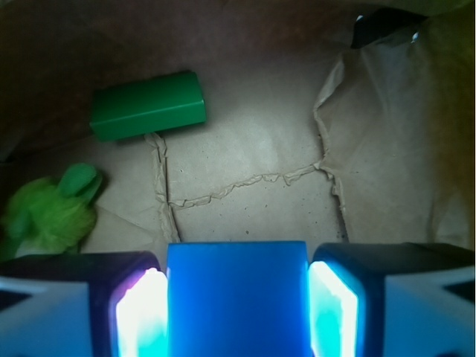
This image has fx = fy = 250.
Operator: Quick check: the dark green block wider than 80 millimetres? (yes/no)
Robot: no
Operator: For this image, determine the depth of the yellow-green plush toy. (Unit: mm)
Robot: approximately 126 millimetres
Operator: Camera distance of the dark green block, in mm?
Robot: approximately 137 millimetres
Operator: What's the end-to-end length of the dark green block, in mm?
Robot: approximately 64 millimetres
